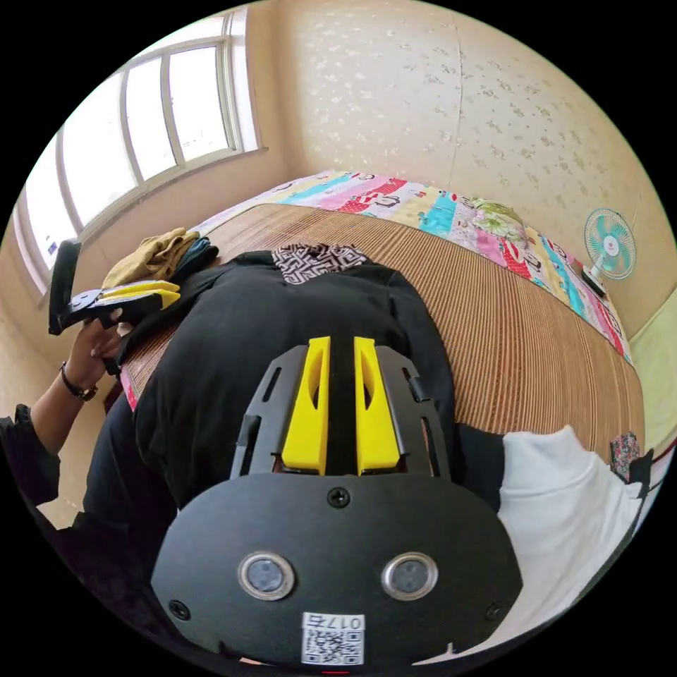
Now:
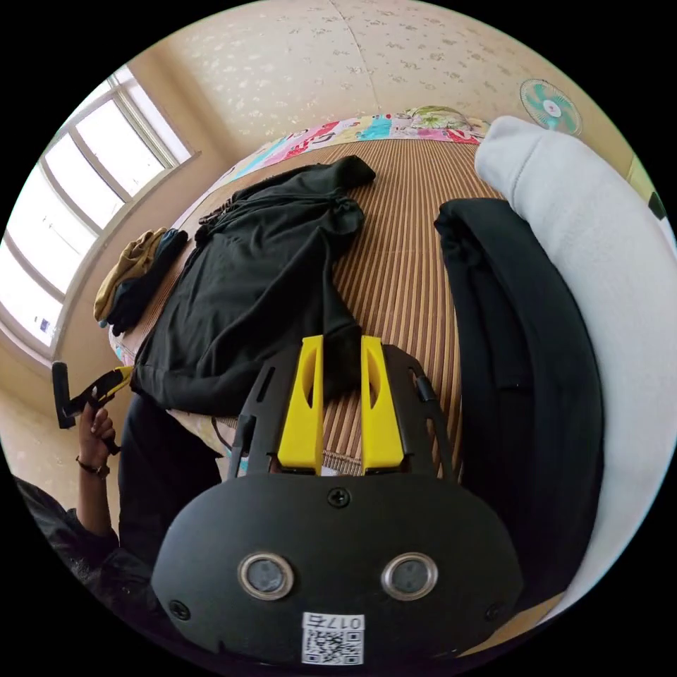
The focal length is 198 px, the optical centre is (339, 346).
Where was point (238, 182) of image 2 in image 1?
[286, 210]
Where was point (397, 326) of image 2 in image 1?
hidden
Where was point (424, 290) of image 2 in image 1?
hidden
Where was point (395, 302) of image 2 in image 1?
hidden
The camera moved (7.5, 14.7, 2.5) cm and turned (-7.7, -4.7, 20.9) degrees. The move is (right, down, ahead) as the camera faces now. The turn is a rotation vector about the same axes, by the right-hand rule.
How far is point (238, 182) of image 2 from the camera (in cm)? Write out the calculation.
In image 1: (286, 210)
Lens distortion: too large to triangulate
Depth: about 57.0 cm
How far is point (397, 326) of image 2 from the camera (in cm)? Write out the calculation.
In image 1: hidden, so can't triangulate
Depth: about 16.7 cm
